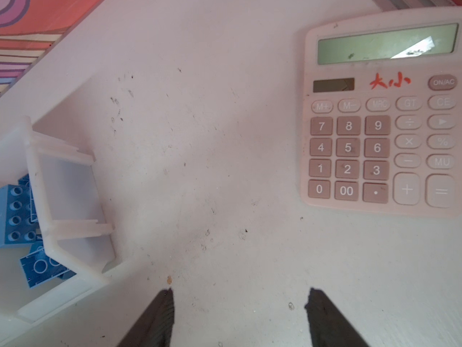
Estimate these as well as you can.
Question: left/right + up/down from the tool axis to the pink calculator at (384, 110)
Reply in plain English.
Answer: To point right at the pink calculator at (384, 110), I need to shift 12.2 centimeters to the right and 3.6 centimeters up.

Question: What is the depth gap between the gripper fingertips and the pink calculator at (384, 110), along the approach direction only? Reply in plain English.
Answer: To be level with the pink calculator at (384, 110), the gripper must still advance 13.1 centimeters.

